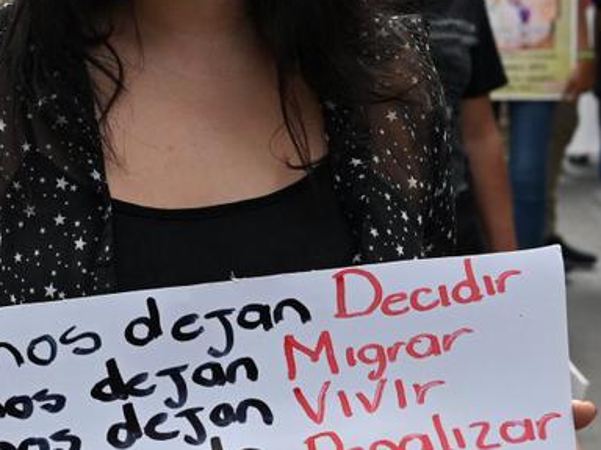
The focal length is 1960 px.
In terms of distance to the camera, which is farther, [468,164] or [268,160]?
[468,164]

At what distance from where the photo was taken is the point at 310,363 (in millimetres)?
2168

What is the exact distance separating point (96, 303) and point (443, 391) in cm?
42

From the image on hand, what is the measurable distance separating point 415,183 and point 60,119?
0.45 m

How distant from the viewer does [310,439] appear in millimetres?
2166

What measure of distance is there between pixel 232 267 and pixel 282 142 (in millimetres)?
204

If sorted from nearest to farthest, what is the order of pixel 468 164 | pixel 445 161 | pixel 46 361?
pixel 46 361, pixel 445 161, pixel 468 164

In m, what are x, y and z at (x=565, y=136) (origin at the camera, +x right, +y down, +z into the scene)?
(1.15, -0.38, 8.60)

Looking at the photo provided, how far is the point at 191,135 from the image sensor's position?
7.45 ft

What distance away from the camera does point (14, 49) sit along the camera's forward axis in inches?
88.6

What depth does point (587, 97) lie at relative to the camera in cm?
1198

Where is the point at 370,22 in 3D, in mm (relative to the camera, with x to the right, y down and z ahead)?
(88, -256, 2487)

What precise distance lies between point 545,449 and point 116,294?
1.73ft

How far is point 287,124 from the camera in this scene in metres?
2.32

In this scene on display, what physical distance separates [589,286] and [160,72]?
6.69 metres

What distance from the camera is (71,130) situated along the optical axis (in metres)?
2.20

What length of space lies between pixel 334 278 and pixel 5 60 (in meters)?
0.46

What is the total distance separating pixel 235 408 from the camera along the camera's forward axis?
214cm

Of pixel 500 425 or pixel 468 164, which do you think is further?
pixel 468 164

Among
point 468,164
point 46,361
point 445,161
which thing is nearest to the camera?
point 46,361

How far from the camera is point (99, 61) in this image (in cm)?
230

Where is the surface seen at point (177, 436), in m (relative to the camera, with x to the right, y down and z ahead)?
(-0.13, 0.23, 2.12)

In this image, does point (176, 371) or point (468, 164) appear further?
point (468, 164)
